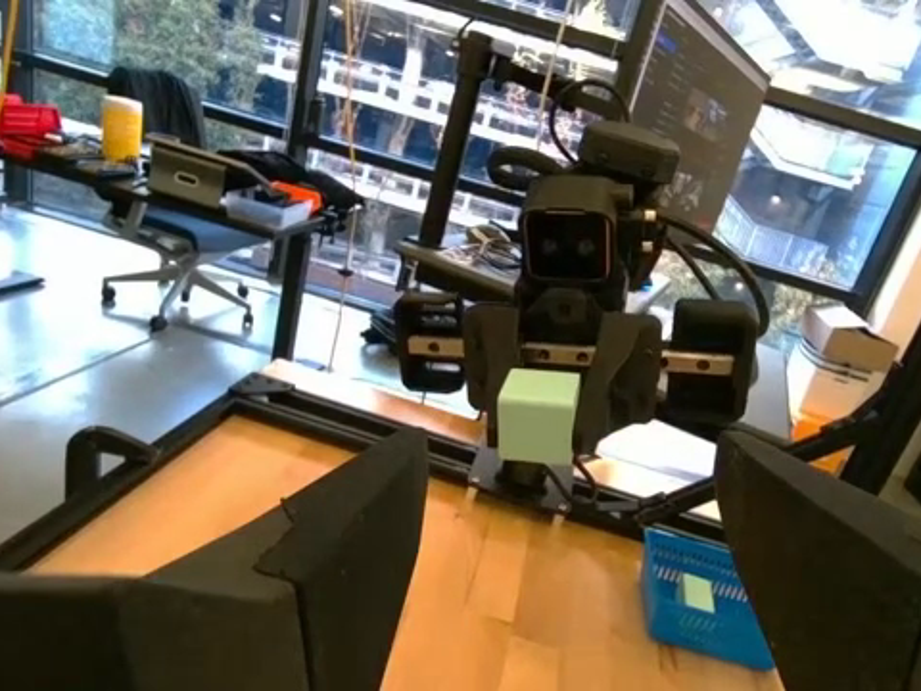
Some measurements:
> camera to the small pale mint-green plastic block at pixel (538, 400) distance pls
Approximately 25.5cm
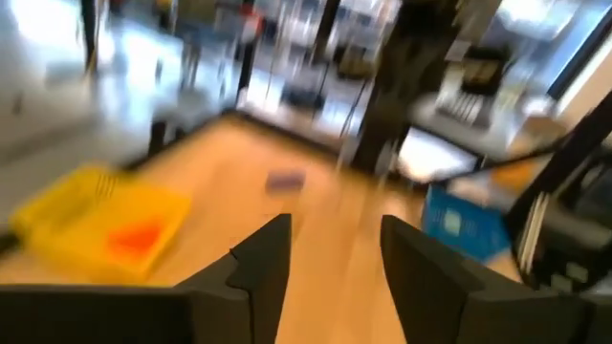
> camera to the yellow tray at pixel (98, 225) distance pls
Approximately 42.7cm
